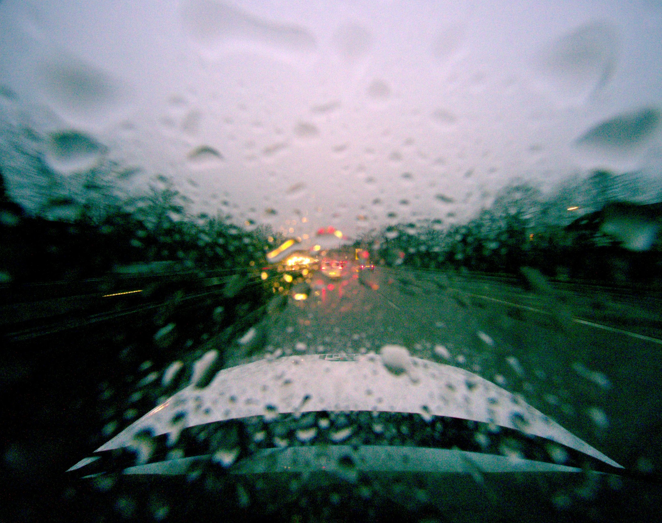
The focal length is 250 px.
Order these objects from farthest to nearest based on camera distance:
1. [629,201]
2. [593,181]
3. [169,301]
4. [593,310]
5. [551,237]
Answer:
[551,237], [593,181], [629,201], [593,310], [169,301]

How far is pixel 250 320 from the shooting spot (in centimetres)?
653

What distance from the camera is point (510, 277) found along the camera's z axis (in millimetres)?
18829

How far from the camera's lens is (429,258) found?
50.2 meters

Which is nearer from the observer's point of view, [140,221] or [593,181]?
[593,181]

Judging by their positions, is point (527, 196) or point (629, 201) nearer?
point (629, 201)

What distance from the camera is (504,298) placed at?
9.15 meters

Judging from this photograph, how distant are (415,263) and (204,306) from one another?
169ft

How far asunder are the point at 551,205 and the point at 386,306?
24.0m

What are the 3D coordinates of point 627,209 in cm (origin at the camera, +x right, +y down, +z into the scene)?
(2472, -427, 2019)

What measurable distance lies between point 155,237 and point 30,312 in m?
31.9

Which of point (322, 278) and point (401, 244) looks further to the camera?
point (401, 244)

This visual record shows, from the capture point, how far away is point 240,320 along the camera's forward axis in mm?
6322

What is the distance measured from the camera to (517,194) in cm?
2838

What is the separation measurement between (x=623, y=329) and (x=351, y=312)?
233 inches

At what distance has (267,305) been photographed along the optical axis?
8321 mm

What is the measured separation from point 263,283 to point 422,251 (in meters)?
48.6

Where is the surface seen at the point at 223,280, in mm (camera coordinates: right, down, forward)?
(-3414, 585, 7939)

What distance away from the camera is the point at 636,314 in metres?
6.50

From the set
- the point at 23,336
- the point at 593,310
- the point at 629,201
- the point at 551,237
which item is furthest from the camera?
the point at 551,237

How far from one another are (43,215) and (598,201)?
1833 inches

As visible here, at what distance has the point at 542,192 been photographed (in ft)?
94.5

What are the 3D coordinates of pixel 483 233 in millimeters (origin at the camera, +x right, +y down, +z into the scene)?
(21586, -3845, 34724)
